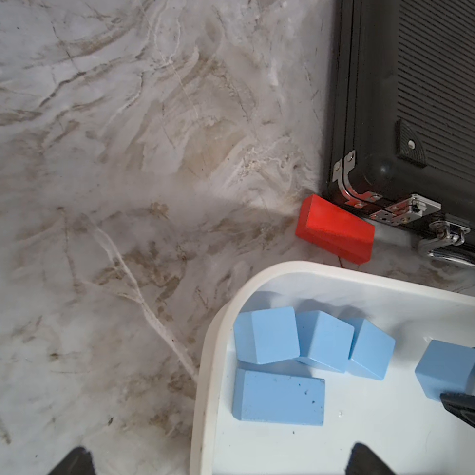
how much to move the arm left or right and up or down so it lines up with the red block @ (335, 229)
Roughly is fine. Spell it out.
right by nine centimetres and up by zero centimetres
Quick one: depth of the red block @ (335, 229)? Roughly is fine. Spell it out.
twenty-four centimetres
